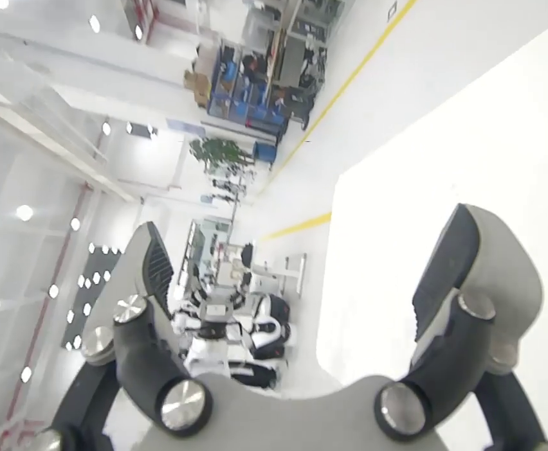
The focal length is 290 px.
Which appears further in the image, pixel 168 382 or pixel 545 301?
pixel 545 301

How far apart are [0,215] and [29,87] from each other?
8.351 feet

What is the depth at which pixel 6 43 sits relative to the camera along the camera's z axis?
4259 mm

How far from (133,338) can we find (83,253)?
844.3cm

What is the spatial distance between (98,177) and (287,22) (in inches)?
217.77

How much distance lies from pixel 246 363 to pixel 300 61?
3.79m

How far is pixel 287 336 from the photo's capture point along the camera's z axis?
9.772 feet

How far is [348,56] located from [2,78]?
4.68 meters

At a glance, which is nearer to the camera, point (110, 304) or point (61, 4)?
point (110, 304)

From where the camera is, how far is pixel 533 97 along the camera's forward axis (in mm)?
346

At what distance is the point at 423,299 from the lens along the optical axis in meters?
0.09

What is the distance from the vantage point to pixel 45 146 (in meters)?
5.83

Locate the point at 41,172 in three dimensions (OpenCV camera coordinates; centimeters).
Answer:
(-473.5, -113.3, 620.6)

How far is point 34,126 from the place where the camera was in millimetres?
5044

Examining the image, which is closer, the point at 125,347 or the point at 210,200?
the point at 125,347

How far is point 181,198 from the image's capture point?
747.8 cm

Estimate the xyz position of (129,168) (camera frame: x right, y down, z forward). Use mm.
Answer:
(-3528, -1464, 7255)

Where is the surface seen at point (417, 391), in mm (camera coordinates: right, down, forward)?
(31, 35, 62)

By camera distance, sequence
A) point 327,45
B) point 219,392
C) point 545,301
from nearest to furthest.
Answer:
point 219,392, point 545,301, point 327,45

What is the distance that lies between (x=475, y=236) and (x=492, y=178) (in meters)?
0.41

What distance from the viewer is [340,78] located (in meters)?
3.00

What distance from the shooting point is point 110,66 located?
4.56 metres

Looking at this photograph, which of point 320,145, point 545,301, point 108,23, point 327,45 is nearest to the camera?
point 545,301
